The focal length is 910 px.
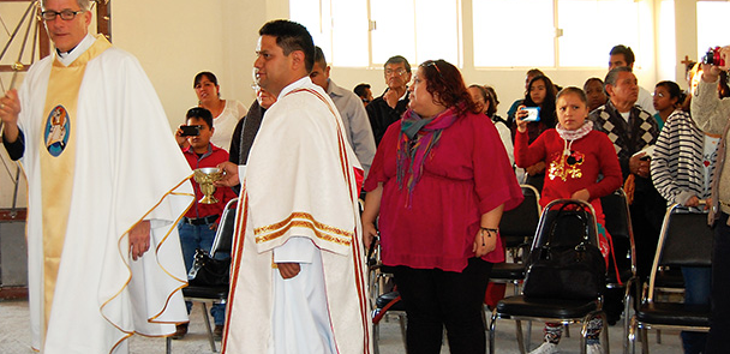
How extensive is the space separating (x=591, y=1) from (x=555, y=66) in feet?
3.89

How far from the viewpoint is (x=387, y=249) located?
13.5 ft

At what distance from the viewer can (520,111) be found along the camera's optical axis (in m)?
6.03

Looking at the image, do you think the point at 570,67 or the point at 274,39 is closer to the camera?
the point at 274,39

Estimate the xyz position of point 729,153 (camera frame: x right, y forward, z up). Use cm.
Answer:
(156, 396, 10)

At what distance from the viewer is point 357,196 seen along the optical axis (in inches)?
146

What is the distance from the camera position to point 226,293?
5.06 meters

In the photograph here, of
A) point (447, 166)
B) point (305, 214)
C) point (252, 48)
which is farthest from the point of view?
point (252, 48)

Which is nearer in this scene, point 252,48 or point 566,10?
point 252,48

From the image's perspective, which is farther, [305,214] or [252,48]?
[252,48]

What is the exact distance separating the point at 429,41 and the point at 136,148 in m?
8.74

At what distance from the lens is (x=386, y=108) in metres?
6.70

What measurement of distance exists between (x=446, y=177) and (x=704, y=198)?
174 cm

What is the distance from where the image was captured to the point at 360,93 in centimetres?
999

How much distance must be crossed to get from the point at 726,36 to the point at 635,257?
9.26 meters

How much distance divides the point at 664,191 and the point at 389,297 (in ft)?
5.39

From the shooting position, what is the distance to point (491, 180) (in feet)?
13.1

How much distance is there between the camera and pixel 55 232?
146 inches

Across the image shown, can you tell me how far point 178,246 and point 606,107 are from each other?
3.61m

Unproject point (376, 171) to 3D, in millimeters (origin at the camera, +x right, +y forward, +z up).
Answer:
(53, 4253, 28)

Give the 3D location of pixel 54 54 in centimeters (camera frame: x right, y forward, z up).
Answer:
(-135, 390, 53)

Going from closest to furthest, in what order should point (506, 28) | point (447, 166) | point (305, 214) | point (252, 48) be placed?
point (305, 214)
point (447, 166)
point (252, 48)
point (506, 28)

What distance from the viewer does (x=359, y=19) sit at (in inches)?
446
